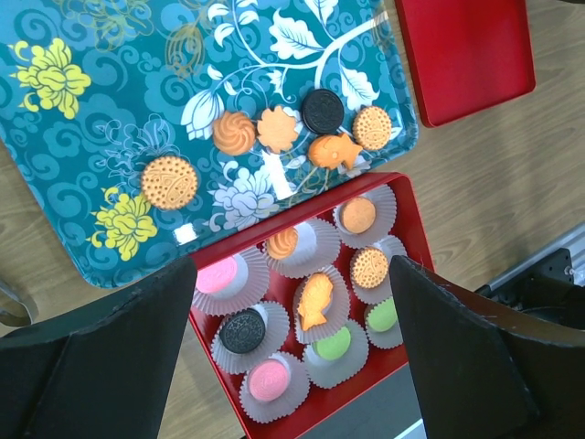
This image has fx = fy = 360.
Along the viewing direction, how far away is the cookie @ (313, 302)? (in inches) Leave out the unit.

15.1

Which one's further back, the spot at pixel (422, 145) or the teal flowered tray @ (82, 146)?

spot at pixel (422, 145)

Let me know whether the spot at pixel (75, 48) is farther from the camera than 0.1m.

Yep.

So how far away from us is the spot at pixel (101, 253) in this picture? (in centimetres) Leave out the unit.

31.6

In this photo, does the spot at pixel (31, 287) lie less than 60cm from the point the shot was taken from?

Yep.

